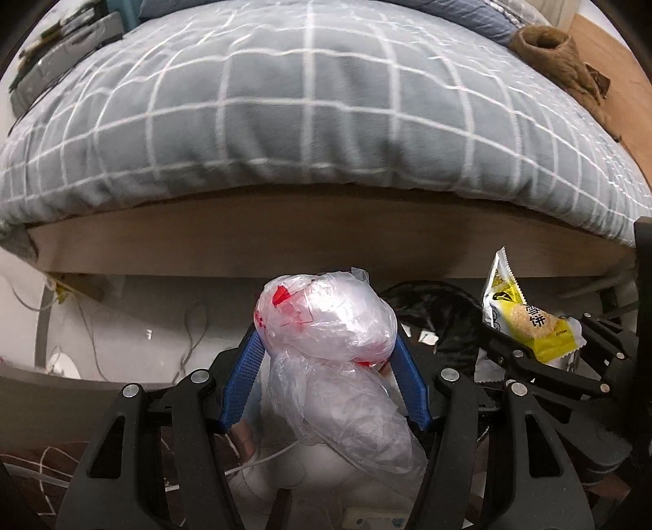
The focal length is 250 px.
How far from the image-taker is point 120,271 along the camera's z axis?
1.003 ft

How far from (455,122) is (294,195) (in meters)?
0.121

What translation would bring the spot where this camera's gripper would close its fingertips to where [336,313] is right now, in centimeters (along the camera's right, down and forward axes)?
(0.5, -1.8, -4.2)

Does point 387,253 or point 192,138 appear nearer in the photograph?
point 192,138

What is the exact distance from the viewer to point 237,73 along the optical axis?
0.102 m

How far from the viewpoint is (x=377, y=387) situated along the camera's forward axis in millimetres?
81

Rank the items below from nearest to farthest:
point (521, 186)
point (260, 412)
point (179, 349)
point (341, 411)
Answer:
1. point (341, 411)
2. point (521, 186)
3. point (260, 412)
4. point (179, 349)

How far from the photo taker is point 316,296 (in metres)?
0.091

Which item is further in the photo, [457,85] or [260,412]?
[260,412]

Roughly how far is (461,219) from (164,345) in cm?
65.1

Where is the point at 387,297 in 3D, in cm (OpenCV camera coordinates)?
(8.6, 4.0, 33.1)

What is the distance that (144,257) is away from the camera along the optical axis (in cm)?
26.4

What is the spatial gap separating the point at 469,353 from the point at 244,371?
407 millimetres

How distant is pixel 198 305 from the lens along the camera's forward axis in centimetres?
55.6

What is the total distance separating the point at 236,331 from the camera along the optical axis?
538 millimetres

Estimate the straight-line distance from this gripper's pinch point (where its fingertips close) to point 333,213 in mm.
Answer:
104

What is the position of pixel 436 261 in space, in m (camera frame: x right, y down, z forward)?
(0.137, -0.007, 0.283)

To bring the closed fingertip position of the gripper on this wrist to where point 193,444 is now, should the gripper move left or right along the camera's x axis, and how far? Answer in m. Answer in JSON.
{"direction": "left", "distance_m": 0.033}

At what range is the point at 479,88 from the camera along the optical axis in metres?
0.113

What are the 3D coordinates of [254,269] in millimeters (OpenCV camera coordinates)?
(-83, 2, 295)

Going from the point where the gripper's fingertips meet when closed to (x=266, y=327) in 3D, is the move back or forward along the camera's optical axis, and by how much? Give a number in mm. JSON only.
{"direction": "back", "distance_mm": 34}

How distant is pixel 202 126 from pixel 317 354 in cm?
13.1

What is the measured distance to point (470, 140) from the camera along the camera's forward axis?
11.6 centimetres

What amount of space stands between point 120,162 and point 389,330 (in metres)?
0.185

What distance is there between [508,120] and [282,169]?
0.522 ft

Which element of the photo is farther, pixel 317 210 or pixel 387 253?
pixel 387 253

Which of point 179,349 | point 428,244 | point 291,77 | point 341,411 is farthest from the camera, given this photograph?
point 179,349
